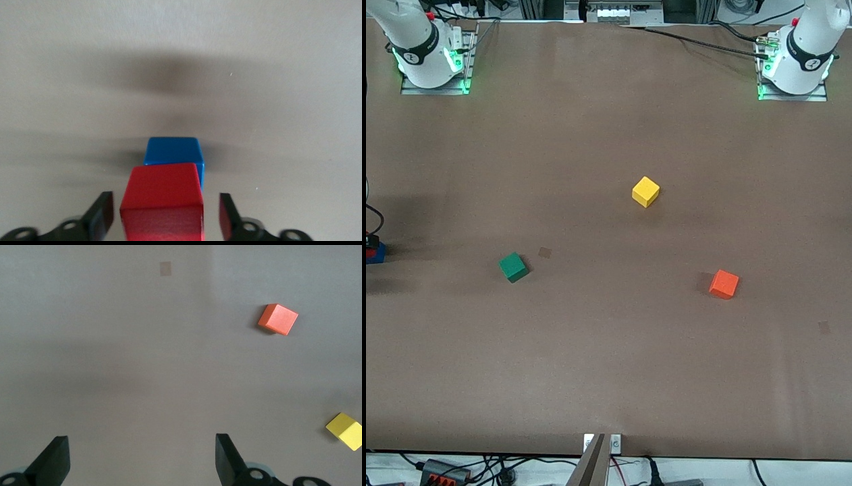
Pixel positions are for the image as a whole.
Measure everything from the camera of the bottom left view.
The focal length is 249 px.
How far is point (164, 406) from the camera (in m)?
0.580
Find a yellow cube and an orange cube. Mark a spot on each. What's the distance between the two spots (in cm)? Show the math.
Yellow cube: pixel (344, 431), depth ~ 52.2 cm
Orange cube: pixel (277, 318), depth ~ 49.1 cm
Offset across the image ~ 28.4 cm
Depth offset = 52.2 - 49.1 = 3.1 cm
Total distance = sqrt(offset across the image**2 + depth offset**2) = sqrt(28.4**2 + 3.1**2) = 28.6 cm
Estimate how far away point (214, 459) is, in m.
0.595
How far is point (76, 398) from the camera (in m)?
0.587
